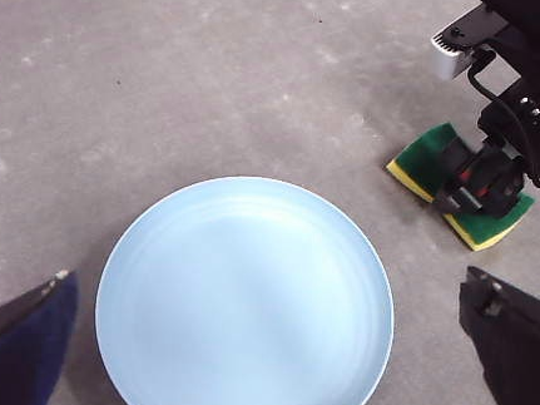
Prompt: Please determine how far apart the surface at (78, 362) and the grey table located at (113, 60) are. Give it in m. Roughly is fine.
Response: 0.29 m

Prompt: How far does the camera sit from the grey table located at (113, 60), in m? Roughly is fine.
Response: 0.54 m

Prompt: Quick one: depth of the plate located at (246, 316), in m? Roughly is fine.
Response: 0.40 m

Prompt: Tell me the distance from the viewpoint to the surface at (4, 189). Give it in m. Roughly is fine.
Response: 0.45 m

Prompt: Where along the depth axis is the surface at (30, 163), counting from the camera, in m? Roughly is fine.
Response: 0.46 m

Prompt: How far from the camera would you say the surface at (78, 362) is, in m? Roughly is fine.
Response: 0.38 m

